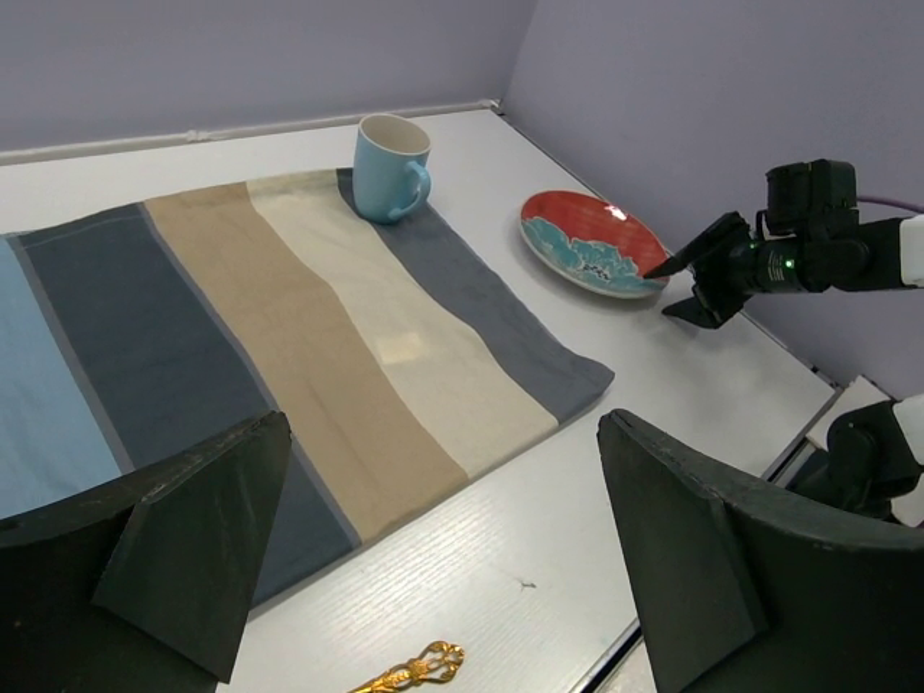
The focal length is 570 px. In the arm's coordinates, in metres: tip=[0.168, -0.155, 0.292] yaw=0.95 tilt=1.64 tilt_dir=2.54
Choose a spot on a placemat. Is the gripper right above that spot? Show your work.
Placemat: at (171, 318)
Where the gripper would land: (334, 682)
Gap right in the image ~ -0.182 m
Gap up in the image ~ 0.263 m
Image right, in the arm's axes = (cos(yaw), sin(yaw)) = (cos(0.95), sin(0.95)) = (0.582, 0.813)
Image up, in the arm's axes = (-sin(yaw), cos(yaw)) = (-0.813, 0.582)
Move = gap right * image right + gap up * image up = -0.182 * (0.582, 0.813) + 0.263 * (-0.813, 0.582) = (-0.320, 0.005) m
Goal = tip + move = (0.168, -0.155) + (-0.320, 0.005) = (-0.152, -0.150) m
Distance to move = sqrt((-0.320)**2 + 0.005**2) = 0.320 m
Lined up (within 0.02 m)? 0.320 >= 0.02, so no
